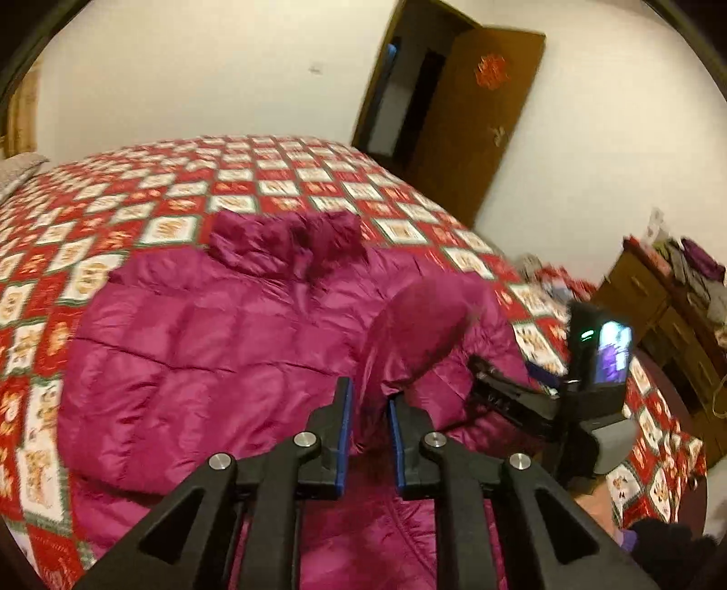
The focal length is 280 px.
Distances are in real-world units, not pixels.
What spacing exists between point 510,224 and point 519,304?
5.587 ft

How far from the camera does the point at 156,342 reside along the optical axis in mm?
169

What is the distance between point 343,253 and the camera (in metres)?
0.302

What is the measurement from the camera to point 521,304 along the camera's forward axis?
0.397 meters

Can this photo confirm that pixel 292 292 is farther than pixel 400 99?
No

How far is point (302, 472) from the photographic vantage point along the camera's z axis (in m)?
0.068

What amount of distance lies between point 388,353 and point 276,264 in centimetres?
18.5

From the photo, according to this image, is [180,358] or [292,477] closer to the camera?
[292,477]

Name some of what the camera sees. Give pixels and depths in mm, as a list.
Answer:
- magenta puffer jacket [204, 345]: 186 mm

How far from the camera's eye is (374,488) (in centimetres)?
14.5

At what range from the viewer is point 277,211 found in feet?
1.335

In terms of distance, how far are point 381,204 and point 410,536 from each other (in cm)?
53.8

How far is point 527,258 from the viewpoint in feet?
5.291

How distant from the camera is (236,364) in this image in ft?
0.606

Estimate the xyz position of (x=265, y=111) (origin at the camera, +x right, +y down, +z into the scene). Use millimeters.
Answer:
(-673, -1322, 1406)

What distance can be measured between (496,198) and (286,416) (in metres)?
2.154

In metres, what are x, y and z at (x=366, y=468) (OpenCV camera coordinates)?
(-0.001, 0.095, 0.152)

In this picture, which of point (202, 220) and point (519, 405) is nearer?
point (519, 405)
